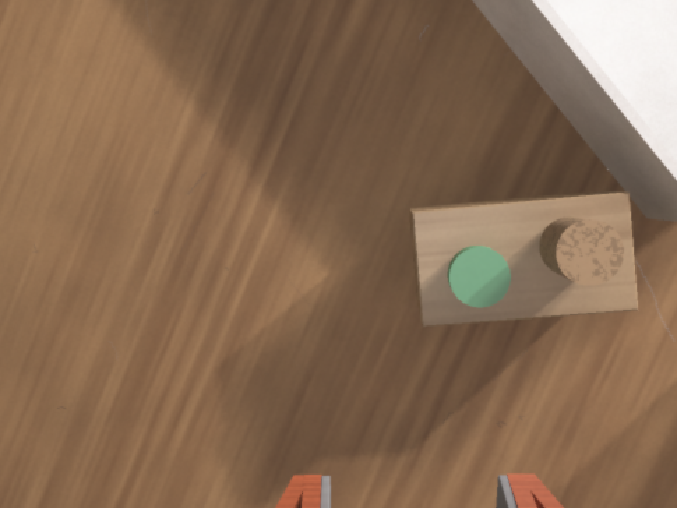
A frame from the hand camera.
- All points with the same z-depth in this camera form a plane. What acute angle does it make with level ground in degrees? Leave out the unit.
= 7
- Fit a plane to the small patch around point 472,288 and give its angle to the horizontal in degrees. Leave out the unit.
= 0
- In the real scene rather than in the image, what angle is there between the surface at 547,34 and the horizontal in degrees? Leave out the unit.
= 90
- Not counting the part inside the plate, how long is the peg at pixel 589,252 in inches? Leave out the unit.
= 1
